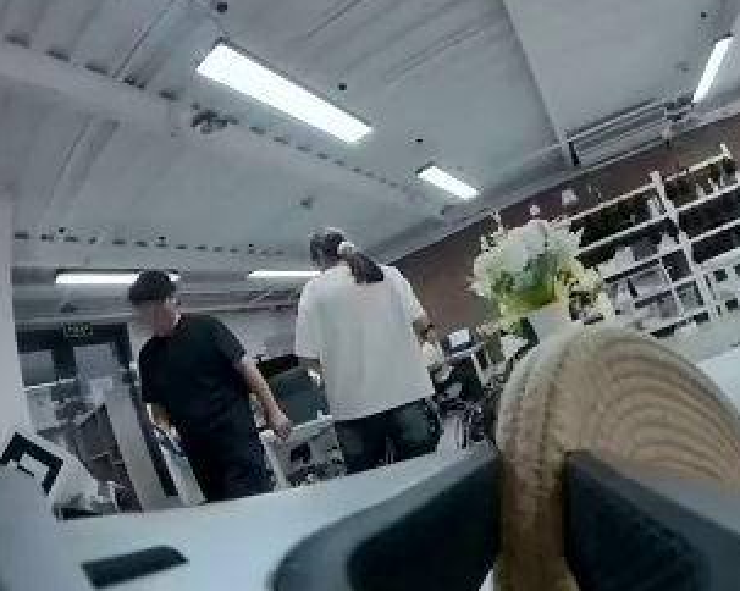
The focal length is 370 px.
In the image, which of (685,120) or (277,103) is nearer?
(277,103)

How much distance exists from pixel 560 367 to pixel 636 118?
4.812 m

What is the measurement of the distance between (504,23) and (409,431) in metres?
2.576

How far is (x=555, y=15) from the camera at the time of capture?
6.499 feet

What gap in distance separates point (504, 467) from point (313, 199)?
4299mm

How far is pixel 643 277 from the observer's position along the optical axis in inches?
135.72

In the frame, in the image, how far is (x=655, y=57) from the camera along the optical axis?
2.371 m

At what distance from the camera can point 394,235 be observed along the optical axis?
18.616ft

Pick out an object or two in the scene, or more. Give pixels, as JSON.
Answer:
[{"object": "lid", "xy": [584, 453]}]

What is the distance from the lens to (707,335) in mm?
2587

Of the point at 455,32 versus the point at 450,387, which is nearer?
the point at 455,32

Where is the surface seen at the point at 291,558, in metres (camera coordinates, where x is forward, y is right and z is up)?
(0.080, -0.022, -0.058)

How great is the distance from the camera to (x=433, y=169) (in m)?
3.380

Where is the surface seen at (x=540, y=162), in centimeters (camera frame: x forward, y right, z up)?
(419.6, 208.7, 175.2)

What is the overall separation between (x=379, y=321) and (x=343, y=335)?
14.8cm

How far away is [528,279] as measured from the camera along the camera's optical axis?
0.485 meters

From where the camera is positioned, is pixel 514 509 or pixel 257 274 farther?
pixel 257 274

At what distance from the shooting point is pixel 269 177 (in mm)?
3528
